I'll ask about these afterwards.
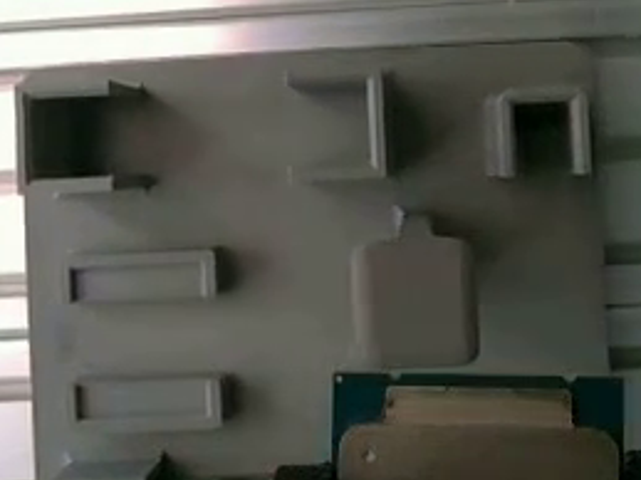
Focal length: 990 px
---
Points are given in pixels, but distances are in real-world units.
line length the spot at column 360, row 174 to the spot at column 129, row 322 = 112mm.
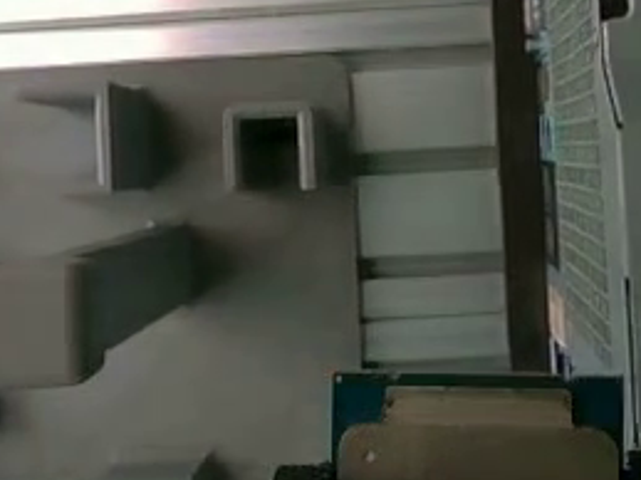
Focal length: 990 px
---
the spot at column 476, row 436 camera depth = 152mm.
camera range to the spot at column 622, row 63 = 212mm.
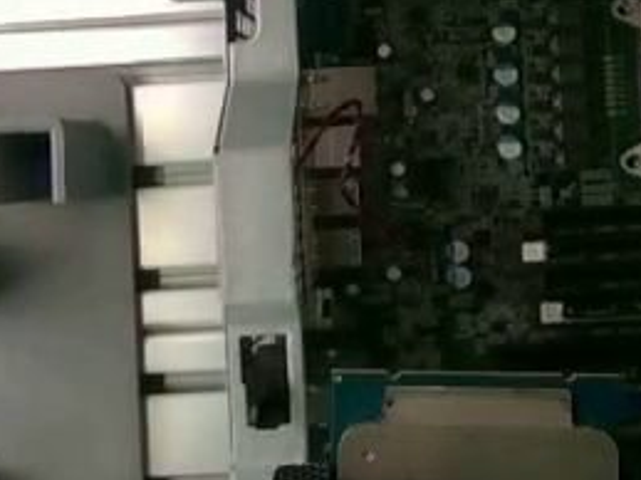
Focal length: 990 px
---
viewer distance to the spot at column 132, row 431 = 391mm.
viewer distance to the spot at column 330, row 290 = 344mm.
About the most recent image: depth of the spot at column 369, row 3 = 350mm.
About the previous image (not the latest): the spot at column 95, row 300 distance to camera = 254mm.
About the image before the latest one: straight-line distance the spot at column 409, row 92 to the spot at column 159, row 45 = 99mm.
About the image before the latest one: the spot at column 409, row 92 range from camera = 374mm.
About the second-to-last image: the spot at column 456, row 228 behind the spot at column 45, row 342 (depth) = 133mm.
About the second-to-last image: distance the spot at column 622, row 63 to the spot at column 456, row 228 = 168mm.
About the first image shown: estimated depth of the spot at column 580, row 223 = 365mm.
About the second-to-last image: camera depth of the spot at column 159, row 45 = 383mm.
